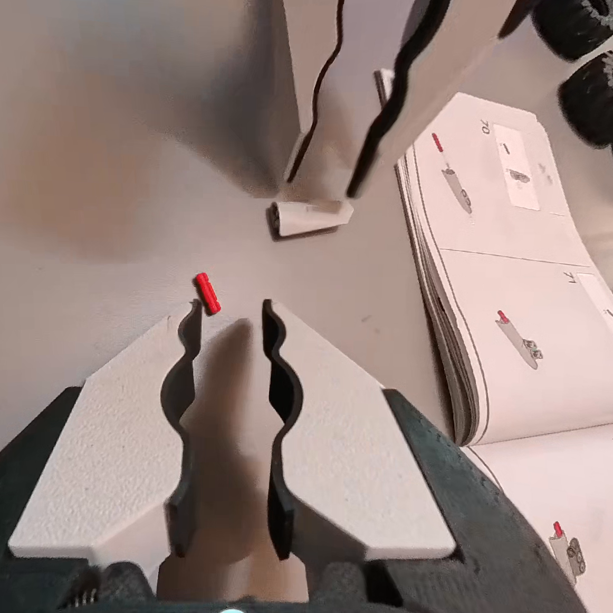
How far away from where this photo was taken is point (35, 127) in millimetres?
142

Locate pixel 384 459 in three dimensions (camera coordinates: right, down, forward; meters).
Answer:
(0.013, 0.028, 0.079)

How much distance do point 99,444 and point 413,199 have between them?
195 millimetres

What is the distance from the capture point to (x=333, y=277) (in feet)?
0.628

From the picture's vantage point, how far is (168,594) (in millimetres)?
118

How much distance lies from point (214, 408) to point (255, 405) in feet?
0.052

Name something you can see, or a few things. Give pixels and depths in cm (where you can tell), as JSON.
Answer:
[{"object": "red pin", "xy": [208, 293]}, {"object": "open instruction booklet", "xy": [520, 301], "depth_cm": 23.1}]

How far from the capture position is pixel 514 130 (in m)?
0.296

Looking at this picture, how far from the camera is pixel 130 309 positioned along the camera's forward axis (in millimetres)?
139

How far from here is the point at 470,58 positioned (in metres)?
0.153

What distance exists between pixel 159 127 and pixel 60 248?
2.62 inches

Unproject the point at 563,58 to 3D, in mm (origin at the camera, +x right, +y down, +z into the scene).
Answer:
(177, -175, 364)

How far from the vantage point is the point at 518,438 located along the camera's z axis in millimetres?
213

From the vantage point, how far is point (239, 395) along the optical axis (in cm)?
15.1
